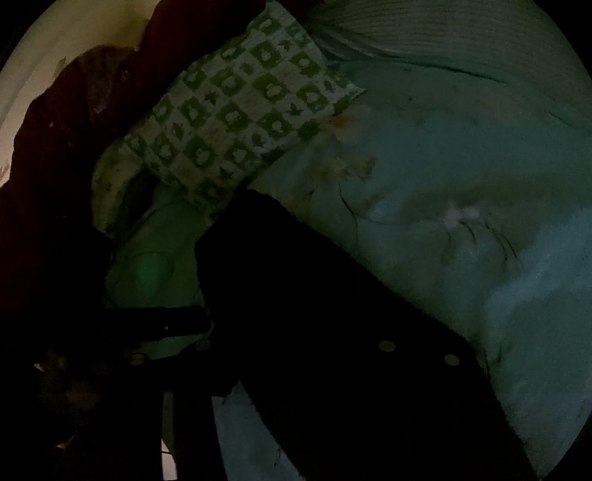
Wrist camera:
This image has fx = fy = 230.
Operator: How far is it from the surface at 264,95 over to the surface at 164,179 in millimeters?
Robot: Around 202mm
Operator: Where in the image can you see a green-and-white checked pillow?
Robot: 241,110
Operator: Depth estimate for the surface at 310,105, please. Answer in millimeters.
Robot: Around 289mm
